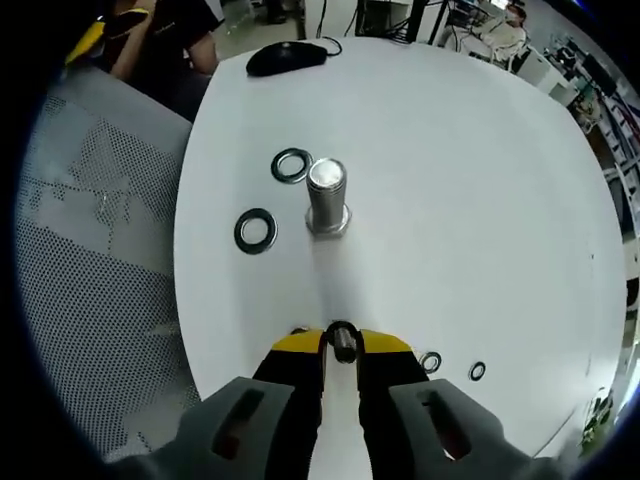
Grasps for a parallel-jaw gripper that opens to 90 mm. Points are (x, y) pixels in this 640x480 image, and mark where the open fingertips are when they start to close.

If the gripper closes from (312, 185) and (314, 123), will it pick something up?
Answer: No

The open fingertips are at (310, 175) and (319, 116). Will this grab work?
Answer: No

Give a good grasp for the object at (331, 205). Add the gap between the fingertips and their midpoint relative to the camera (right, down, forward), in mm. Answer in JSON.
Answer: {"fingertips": [[286, 232], [366, 175]], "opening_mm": 60, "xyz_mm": [-3, -21, 121]}

